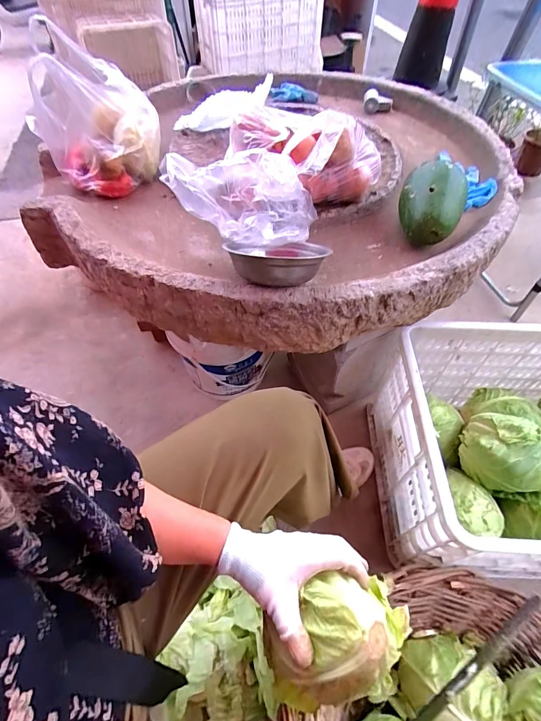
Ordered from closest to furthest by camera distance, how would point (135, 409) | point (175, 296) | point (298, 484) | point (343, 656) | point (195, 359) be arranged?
point (343, 656), point (298, 484), point (175, 296), point (195, 359), point (135, 409)

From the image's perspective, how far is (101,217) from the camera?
2.667 feet

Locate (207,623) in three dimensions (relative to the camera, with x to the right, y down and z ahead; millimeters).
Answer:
(-112, 467, 636)

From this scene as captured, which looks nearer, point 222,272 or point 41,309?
point 222,272

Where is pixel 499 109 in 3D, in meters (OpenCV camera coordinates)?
(0.933, -1.024, 1.462)

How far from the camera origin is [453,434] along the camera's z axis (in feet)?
2.471

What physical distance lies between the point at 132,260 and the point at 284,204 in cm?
28.3

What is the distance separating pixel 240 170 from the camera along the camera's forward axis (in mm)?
584

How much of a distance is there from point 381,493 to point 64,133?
45.90 inches

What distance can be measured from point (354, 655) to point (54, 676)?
0.774 feet

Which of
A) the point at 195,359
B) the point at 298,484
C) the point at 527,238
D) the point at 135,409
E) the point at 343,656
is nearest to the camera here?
the point at 343,656

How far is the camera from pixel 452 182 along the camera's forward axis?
585 mm

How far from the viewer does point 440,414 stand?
30.55 inches

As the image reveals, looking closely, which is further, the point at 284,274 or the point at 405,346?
the point at 405,346

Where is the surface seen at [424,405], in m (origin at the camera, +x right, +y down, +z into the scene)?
(0.275, 0.080, 0.640)

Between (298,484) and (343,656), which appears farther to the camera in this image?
(298,484)

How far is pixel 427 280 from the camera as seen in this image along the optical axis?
1.767ft

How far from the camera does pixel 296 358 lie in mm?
1036

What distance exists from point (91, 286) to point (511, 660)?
169.7 centimetres

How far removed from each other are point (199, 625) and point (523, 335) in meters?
0.841

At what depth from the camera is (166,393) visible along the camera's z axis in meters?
1.104

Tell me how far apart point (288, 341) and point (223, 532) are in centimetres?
33.0

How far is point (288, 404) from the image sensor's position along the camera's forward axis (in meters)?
0.457
